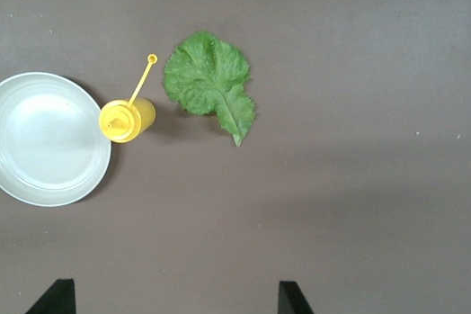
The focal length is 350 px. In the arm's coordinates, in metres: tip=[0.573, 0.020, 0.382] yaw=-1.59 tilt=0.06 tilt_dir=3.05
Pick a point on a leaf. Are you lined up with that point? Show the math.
Leaf: pixel (207, 71)
Going straight down, the gripper lands at: (194, 159)
Offset right in the picture ≈ 0.020 m
Offset up in the picture ≈ 0.130 m
Picture right, in the arm's axes = (cos(yaw), sin(yaw)) = (cos(-1.59), sin(-1.59)) = (-0.019, -1.000)
Picture up, in the arm's axes = (-sin(yaw), cos(yaw)) = (1.000, -0.019)
Move = offset right × picture right + offset up × picture up = 0.020 × (-0.019, -1.000) + 0.130 × (1.000, -0.019) = (0.130, -0.022) m
Target = tip + move = (0.573, 0.020) + (0.130, -0.022) = (0.703, -0.002) m
Distance to move = √(0.130² + (-0.022)²) = 0.132 m
Lined up (within 0.02 m)? 0.132 ≥ 0.02, so no
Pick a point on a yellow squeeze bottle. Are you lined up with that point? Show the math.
Yellow squeeze bottle: pixel (125, 118)
Going straight down, the gripper lands at: (194, 159)
Offset right in the picture ≈ -0.071 m
Offset up in the picture ≈ 0.071 m
Picture right, in the arm's axes = (cos(yaw), sin(yaw)) = (cos(-1.59), sin(-1.59)) = (-0.019, -1.000)
Picture up, in the arm's axes = (-sin(yaw), cos(yaw)) = (1.000, -0.019)
Move = offset right × picture right + offset up × picture up = -0.071 × (-0.019, -1.000) + 0.071 × (1.000, -0.019) = (0.072, 0.070) m
Target = tip + move = (0.573, 0.020) + (0.072, 0.070) = (0.645, 0.090) m
Distance to move = √(0.072² + 0.070²) = 0.100 m
Lined up (within 0.02 m)? 0.100 ≥ 0.02, so no
